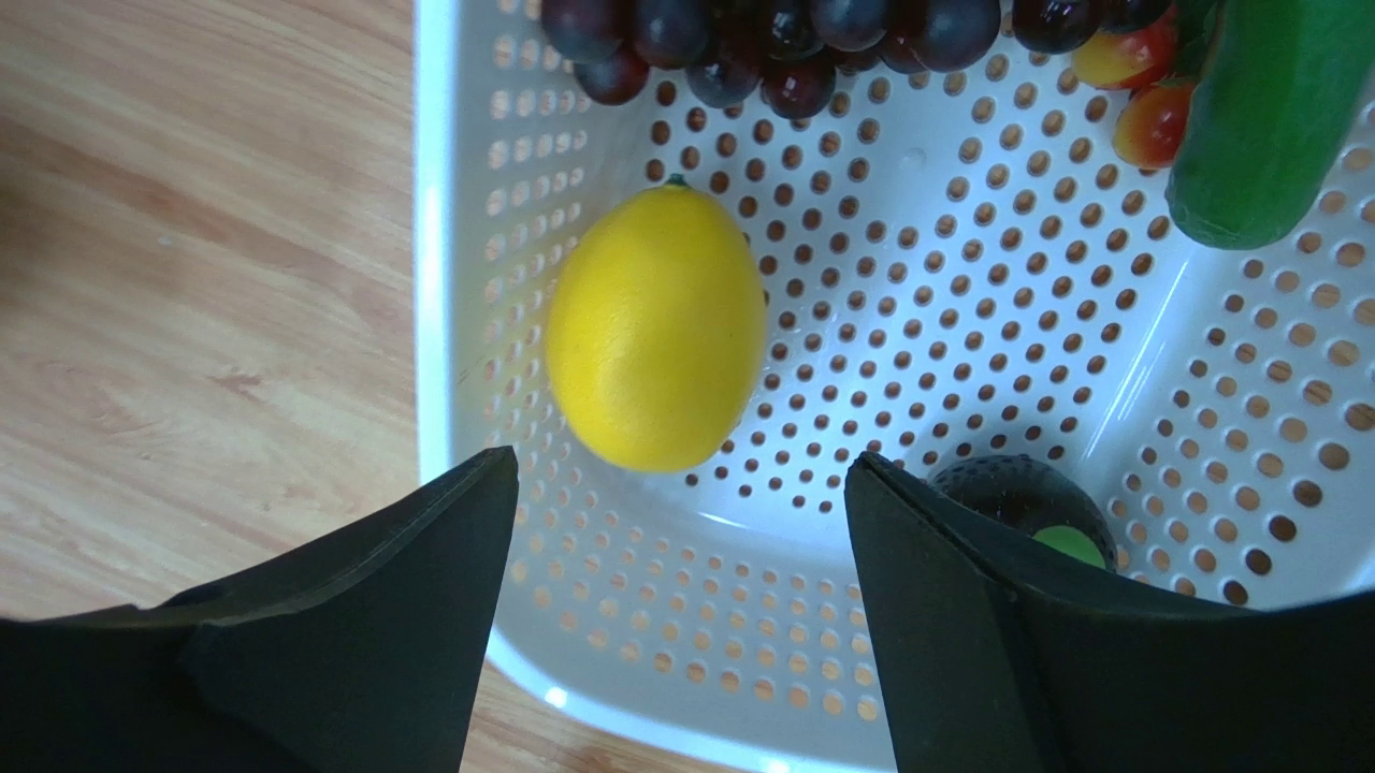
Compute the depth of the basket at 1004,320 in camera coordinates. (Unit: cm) Around 23.5 cm
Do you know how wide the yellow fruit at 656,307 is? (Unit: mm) Around 63 mm
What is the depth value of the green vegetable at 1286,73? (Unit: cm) Around 14.1 cm
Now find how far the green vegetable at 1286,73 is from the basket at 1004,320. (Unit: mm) Around 104 mm
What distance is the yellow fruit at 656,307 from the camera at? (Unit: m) Around 0.182 m
